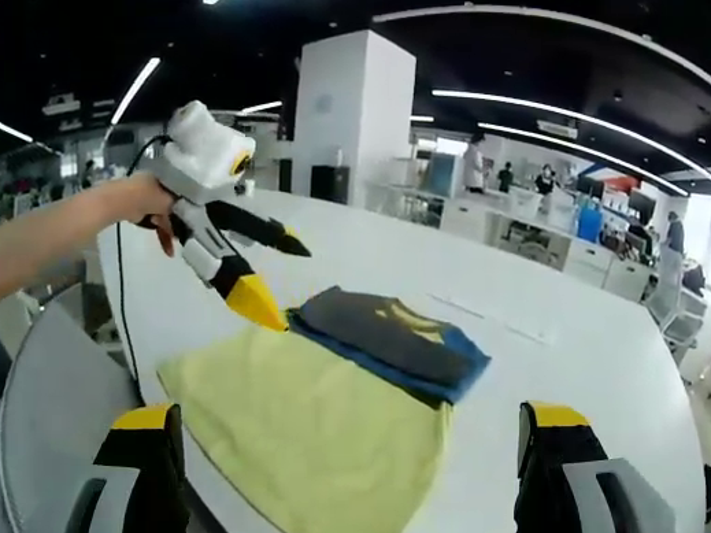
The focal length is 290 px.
Q: Report the point-to-point distance between the yellow-green template sheet at x=314, y=437 and the dark garment at x=389, y=335.
A: 0.2 m
Q: At what distance from the camera does the white table at x=574, y=348 appear?
A: 0.5 m
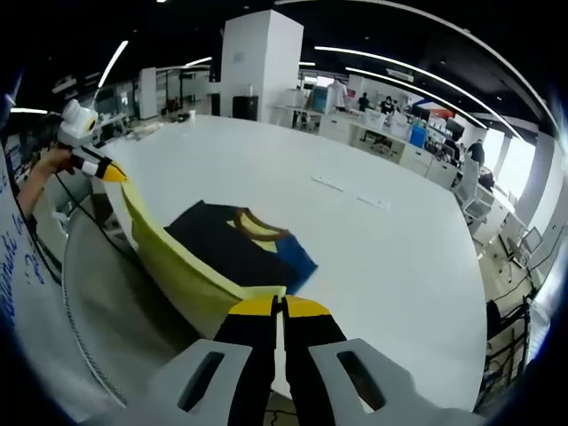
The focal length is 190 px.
Q: Report the point-to-point distance between the white pillar at x=257, y=62 and the table at x=382, y=257.
A: 3.1 m
Q: At what distance from the camera does the dark garment at x=226, y=244 appear?
A: 0.4 m
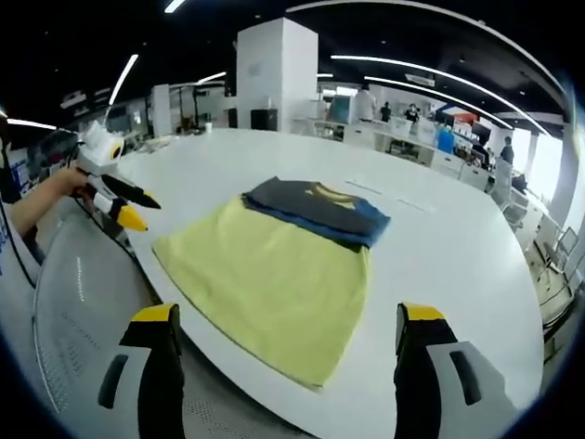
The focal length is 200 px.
Q: Report the point-to-point distance between the spot at pixel x=191, y=177 and the spot at pixel x=254, y=190.
A: 0.3 m
Q: At what distance from the camera does the garment at x=318, y=211 appear?
A: 0.4 m
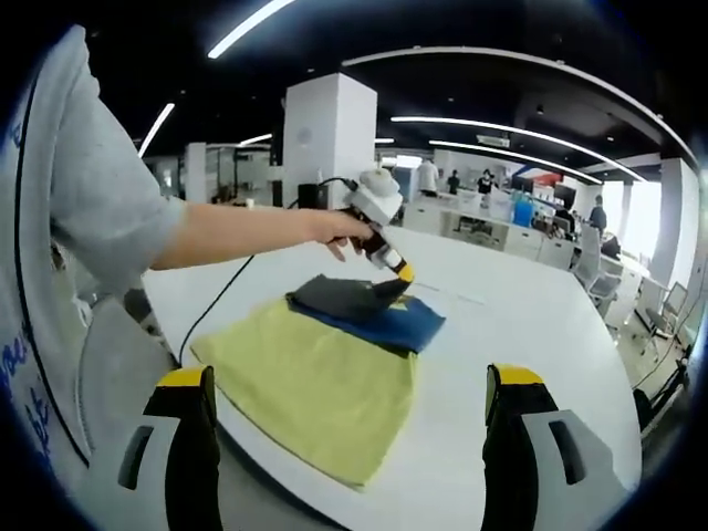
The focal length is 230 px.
Q: Report the point-to-point distance between the yellow template at x=315, y=387 and the blue garment at x=377, y=315.
A: 0.2 m
Q: At what distance from the camera does the yellow template at x=315, y=387 appear?
A: 0.3 m
